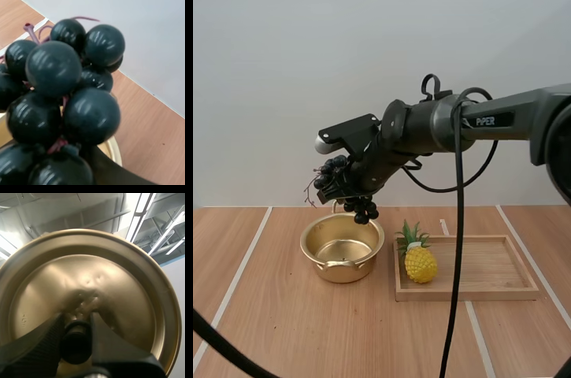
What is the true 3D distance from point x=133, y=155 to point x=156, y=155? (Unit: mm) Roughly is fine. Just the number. 34
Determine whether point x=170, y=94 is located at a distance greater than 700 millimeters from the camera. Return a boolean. false
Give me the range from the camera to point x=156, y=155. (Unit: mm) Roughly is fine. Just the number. 283
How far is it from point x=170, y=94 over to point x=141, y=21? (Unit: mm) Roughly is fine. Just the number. 125
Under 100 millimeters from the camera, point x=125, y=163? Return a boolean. false
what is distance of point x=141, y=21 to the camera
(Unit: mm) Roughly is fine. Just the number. 241
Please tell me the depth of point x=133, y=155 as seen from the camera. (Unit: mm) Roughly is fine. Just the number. 278
